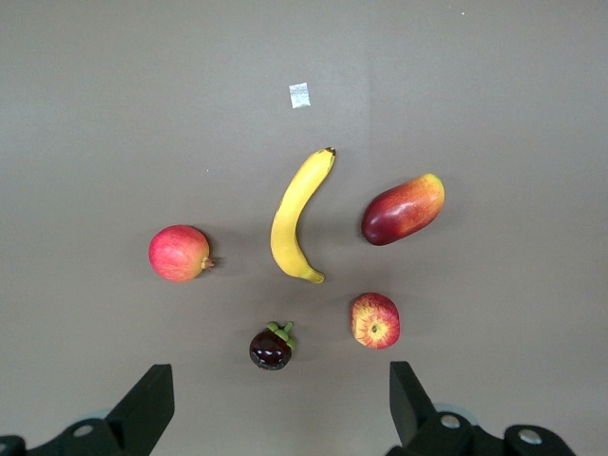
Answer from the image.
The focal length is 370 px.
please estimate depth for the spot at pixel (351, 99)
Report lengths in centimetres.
About 48.6 centimetres.
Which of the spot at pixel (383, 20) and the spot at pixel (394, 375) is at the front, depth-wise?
The spot at pixel (394, 375).
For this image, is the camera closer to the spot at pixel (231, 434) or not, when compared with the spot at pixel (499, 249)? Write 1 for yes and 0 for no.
0
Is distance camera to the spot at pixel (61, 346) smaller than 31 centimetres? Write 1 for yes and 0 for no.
0
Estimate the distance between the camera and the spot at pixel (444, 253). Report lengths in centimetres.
About 52.8 centimetres.
